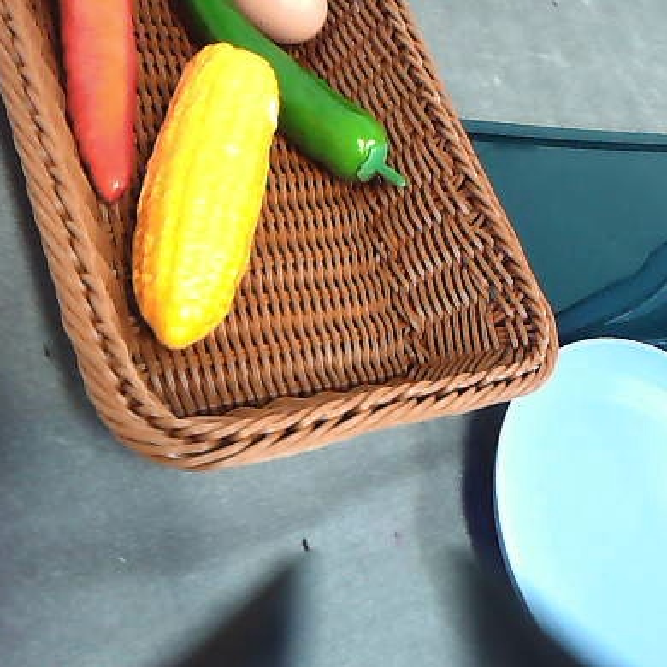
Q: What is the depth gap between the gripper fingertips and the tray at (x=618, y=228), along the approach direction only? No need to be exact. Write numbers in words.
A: thirty-nine centimetres
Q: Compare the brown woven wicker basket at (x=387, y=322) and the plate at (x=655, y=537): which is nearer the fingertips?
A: the brown woven wicker basket
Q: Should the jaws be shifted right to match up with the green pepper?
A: nope
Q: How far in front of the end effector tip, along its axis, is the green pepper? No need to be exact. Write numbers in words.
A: twenty-nine centimetres
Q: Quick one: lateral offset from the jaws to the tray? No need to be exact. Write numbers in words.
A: right: fifteen centimetres
